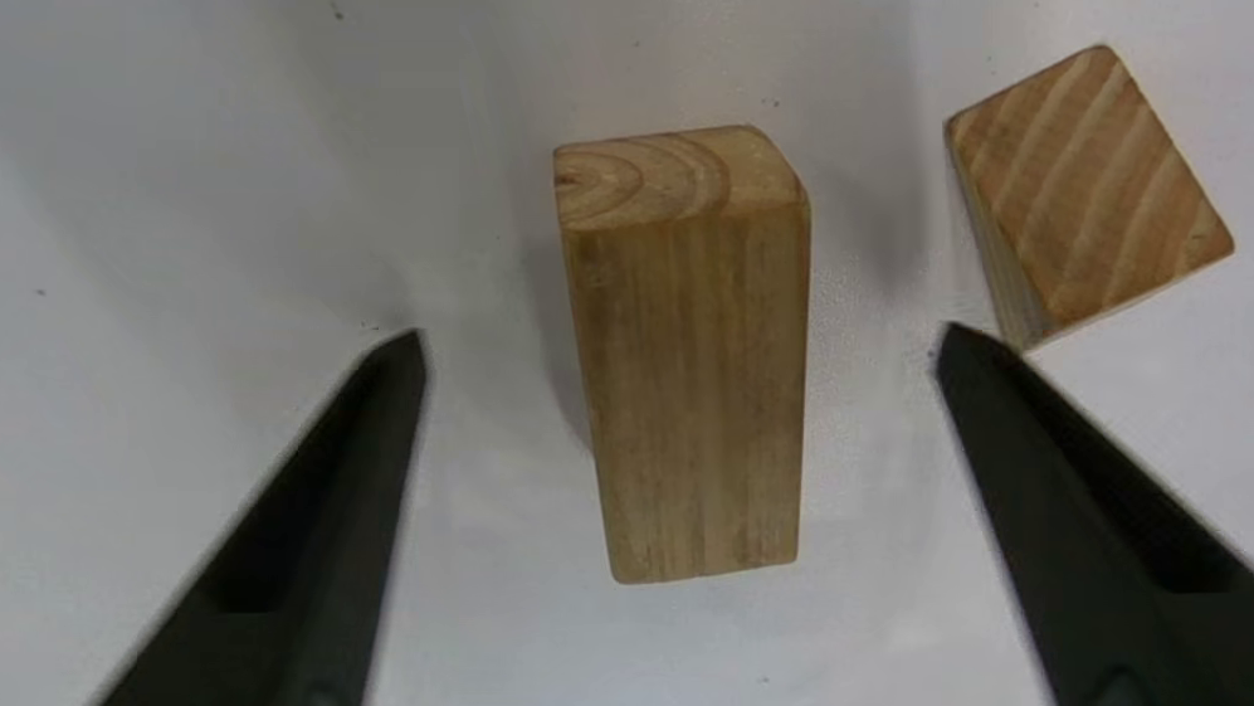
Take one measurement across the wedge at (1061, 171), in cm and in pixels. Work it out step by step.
Real span ≈ 3.4 cm
Opposite edges: (1018, 81), (1126, 305)
Apparent span = sqrt((1126 - 1018)^2 + (305 - 81)^2) = 249 px
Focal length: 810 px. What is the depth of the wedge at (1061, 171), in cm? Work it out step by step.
Distance from the camera = focal length * real span / apparent span = 810 * 3.4 / 249 = 11.1 cm
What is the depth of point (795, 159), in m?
0.120
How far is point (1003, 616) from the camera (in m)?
0.188
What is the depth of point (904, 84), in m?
0.115
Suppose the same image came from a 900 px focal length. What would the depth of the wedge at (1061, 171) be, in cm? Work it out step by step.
Distance from the camera = focal length * real span / apparent span = 900 * 3.4 / 249 = 12.3 cm
